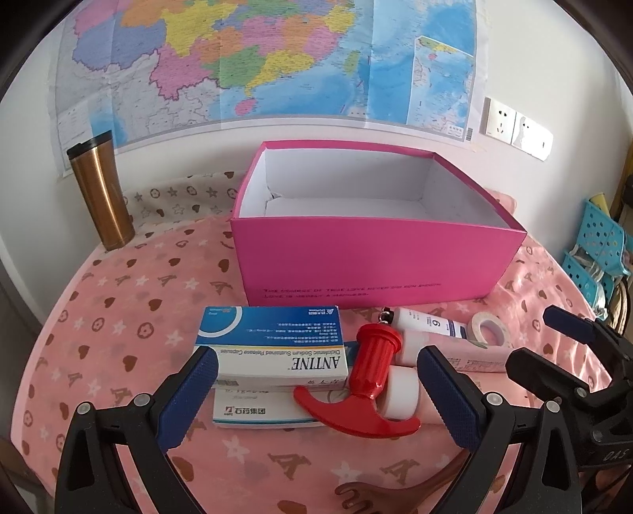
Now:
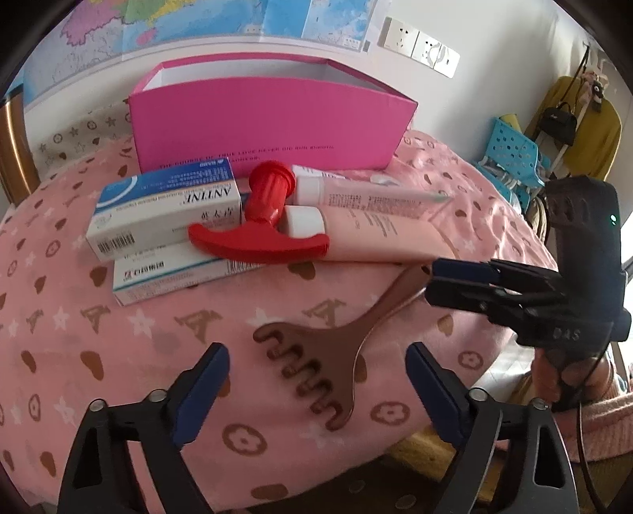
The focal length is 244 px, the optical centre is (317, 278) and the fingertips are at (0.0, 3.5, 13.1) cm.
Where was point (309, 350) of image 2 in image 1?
[377, 504]
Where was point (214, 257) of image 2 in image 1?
[314, 417]
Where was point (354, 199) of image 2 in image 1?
[453, 361]
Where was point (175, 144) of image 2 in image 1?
[282, 274]
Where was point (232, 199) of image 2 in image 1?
[339, 373]
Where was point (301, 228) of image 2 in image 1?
[398, 404]
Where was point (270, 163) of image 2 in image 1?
[378, 327]
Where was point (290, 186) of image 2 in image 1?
[395, 350]
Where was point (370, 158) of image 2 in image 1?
[473, 287]
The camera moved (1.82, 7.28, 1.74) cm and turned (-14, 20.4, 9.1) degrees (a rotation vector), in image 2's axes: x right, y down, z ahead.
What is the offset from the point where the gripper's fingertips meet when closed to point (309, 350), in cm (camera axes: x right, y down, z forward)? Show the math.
In image 1: (377, 504)
Lens distortion: too large to triangulate
Estimated depth: about 12.7 cm
Right of the camera: about -0.5 cm
Down from the camera: about 3.9 cm
Offset = (right, down, depth) - fingertips = (-0.5, 3.9, 12.7) - (0.0, 3.5, 13.1) = (-0.5, 0.4, -0.4) cm
Between the fingers? yes
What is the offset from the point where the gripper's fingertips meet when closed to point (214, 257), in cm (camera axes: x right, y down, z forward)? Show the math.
In image 1: (314, 417)
Lens distortion: too large to triangulate
Estimated depth: about 13.9 cm
Right of the camera: about -6.3 cm
Down from the camera: about -1.3 cm
Offset = (right, down, depth) - fingertips = (-6.3, -1.3, 13.9) - (0.0, 3.5, 13.1) = (-6.3, -4.8, 0.8) cm
Between the fingers? no
